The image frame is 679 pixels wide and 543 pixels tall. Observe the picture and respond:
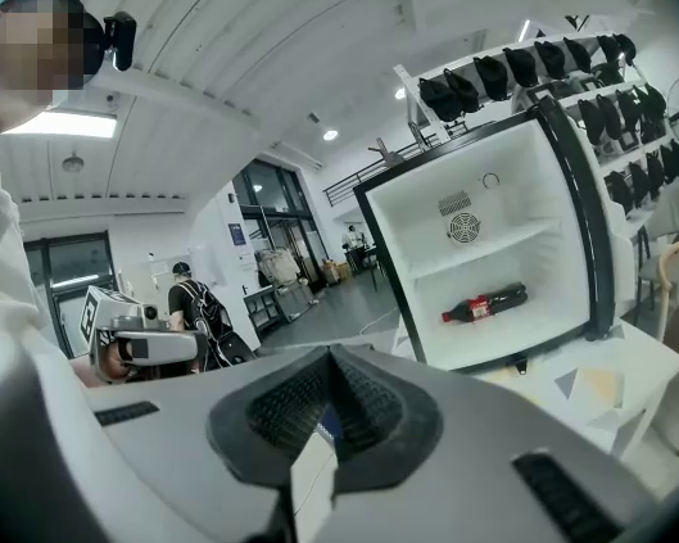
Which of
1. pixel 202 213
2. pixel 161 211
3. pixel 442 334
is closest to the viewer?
pixel 442 334

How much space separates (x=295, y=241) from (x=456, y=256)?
503.1cm

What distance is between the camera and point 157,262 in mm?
1975

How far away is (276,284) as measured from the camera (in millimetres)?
4166

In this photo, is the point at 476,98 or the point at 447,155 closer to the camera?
the point at 447,155

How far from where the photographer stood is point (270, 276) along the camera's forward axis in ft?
13.515

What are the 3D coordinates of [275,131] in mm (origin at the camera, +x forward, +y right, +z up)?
(1880, -746, 1646)

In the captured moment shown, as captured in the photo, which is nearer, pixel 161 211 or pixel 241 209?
pixel 161 211

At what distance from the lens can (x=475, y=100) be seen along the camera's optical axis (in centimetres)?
63.3

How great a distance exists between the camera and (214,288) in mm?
2787

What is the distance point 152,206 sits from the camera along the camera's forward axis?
1979mm

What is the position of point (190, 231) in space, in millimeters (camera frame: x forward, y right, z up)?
(2613, -2418, 612)

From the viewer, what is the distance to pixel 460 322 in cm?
49.7

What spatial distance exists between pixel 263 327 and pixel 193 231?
7.056 feet

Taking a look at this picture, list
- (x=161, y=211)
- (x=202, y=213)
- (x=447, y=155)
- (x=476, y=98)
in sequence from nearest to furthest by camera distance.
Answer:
1. (x=447, y=155)
2. (x=476, y=98)
3. (x=161, y=211)
4. (x=202, y=213)

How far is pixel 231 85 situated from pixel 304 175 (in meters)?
4.377

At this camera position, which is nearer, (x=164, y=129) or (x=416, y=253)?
(x=416, y=253)

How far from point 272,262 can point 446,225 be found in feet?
13.623

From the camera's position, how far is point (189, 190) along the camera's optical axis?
2.219m

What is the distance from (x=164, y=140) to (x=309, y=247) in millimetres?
4292

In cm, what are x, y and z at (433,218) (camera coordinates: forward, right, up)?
(51.0, 26.6, 14.5)

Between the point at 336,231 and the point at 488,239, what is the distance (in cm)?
532.6

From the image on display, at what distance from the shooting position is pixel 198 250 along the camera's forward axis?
267.6 cm
